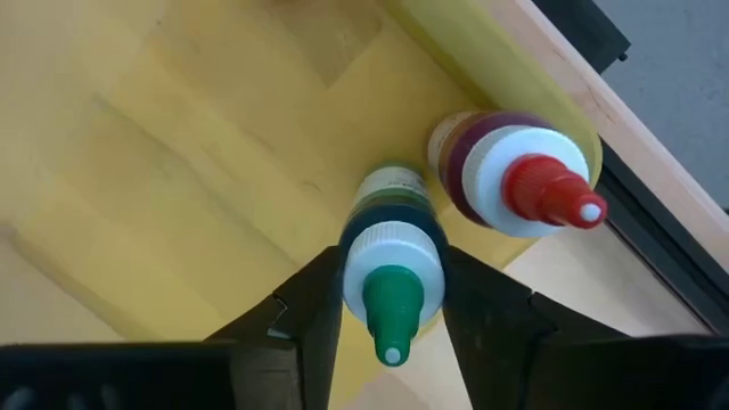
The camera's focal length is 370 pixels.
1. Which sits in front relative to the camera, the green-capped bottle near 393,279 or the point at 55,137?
The green-capped bottle near 393,279 is the nearer one.
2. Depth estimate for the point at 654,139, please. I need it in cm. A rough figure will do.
It's 17 cm away.
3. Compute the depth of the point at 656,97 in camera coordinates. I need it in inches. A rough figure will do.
It's roughly 8 in from the lens.
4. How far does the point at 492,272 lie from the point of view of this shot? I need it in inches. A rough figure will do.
3 in.
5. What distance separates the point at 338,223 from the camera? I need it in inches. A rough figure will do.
Estimated at 8 in.
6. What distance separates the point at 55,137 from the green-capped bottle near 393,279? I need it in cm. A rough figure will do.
21 cm or so.
